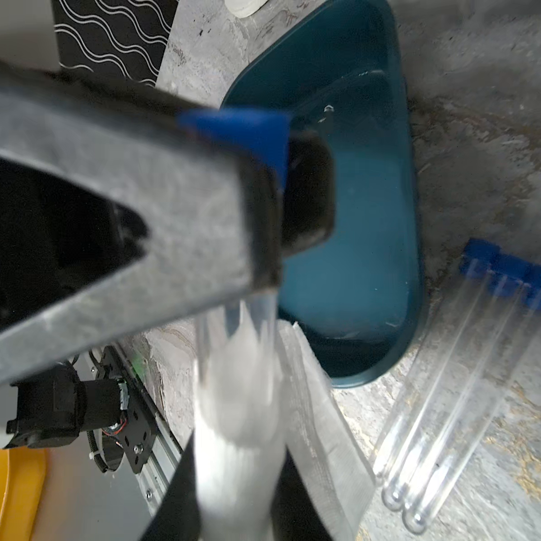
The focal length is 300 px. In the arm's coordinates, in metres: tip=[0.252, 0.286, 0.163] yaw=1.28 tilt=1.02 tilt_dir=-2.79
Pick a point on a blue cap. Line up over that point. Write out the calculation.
Blue cap: pixel (483, 250)
Going straight down, the gripper lands at: (404, 398)
Offset right in the image ≈ 0.058 m
Offset up in the image ≈ 0.079 m
Image right, in the arm's axes = (cos(yaw), sin(yaw)) = (cos(1.28), sin(1.28)) = (0.287, 0.958)
Image up, in the arm's axes = (-sin(yaw), cos(yaw)) = (-0.958, 0.287)
Move = offset right * image right + offset up * image up = 0.058 * (0.287, 0.958) + 0.079 * (-0.958, 0.287) = (-0.059, 0.078) m
New position = tip + move = (0.252, 0.286) + (-0.059, 0.078) = (0.193, 0.364) m
Distance to move = sqrt((-0.059)^2 + 0.078^2) = 0.098 m
Already lined up (within 0.02 m)? 0.098 >= 0.02, so no
